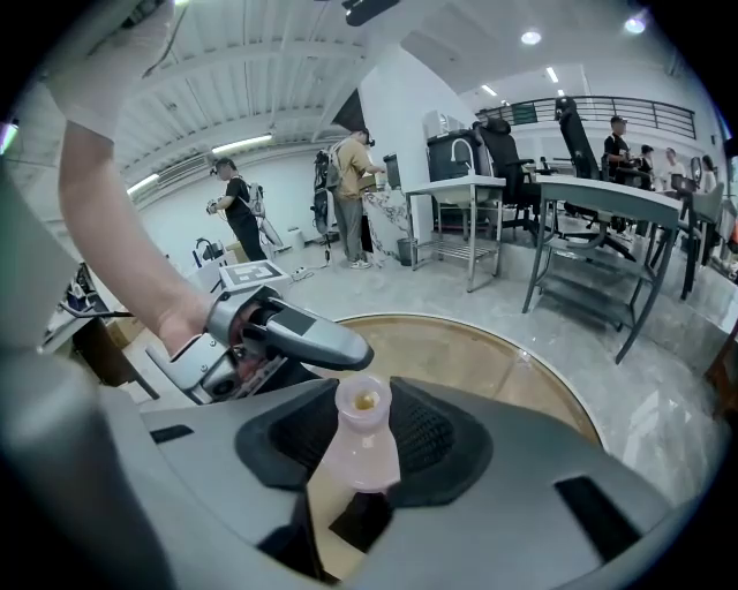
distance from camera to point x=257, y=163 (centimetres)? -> Close to 350.6 cm.
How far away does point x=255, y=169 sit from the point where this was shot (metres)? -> Somewhere near 3.552 m.
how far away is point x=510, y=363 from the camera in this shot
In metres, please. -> It's roughly 0.221 m from the lens.
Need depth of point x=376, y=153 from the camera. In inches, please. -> Roughly 86.8 in from the viewpoint.
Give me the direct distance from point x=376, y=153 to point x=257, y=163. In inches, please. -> Just about 137.7 in.
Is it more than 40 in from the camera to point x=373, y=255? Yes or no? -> yes
